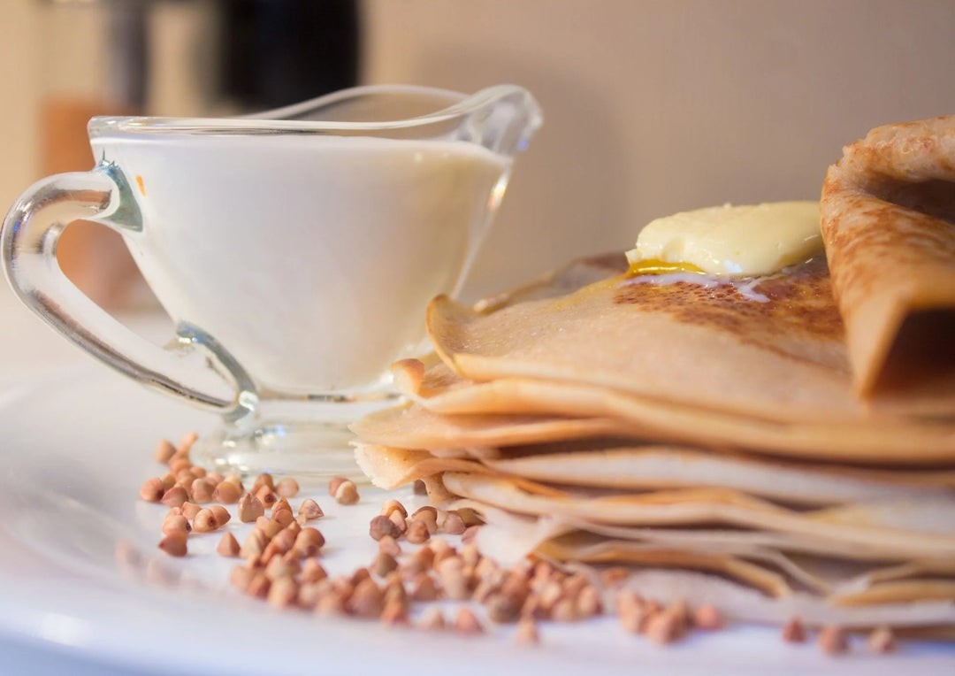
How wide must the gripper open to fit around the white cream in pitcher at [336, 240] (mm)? Looks like 72mm.
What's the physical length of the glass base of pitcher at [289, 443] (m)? close to 0.047m
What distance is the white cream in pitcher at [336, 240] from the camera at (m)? Depth: 0.305m.
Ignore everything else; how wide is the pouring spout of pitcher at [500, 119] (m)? Approximately 0.023m.
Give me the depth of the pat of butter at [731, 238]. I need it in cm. The depth is 28.3cm.
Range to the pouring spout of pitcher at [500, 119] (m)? It's 0.341m away.
